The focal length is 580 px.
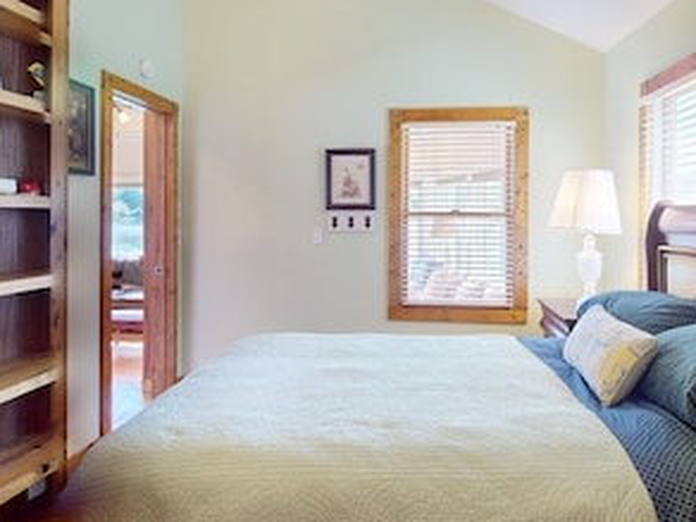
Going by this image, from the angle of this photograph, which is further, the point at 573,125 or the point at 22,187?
the point at 573,125

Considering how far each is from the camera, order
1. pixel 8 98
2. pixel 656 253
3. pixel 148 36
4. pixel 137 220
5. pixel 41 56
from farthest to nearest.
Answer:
1. pixel 137 220
2. pixel 148 36
3. pixel 656 253
4. pixel 41 56
5. pixel 8 98

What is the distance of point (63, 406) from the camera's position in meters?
2.41

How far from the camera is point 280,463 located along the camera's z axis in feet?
4.81

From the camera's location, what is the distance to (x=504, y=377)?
2.14 meters

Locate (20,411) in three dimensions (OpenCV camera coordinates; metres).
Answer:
(-1.34, 0.60, 2.44)

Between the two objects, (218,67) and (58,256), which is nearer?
(58,256)

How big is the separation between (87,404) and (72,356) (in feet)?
1.16

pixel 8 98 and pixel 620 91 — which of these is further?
pixel 620 91

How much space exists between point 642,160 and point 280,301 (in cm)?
268

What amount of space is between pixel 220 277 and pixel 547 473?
341 cm

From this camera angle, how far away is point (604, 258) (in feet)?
13.4

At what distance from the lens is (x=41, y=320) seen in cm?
246

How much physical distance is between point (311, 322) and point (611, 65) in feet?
9.43

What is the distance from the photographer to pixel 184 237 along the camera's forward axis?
447cm

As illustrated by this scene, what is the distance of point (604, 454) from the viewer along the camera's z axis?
1472 millimetres

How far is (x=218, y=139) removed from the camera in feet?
14.4

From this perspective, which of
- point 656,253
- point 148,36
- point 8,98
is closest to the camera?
point 8,98

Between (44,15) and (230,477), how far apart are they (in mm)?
1973

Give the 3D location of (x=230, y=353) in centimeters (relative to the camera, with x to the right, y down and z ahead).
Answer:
(-49, 38, 247)

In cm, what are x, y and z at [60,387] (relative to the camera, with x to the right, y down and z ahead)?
(-115, 50, 239)

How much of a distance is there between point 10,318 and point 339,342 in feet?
4.47

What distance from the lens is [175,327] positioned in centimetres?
442
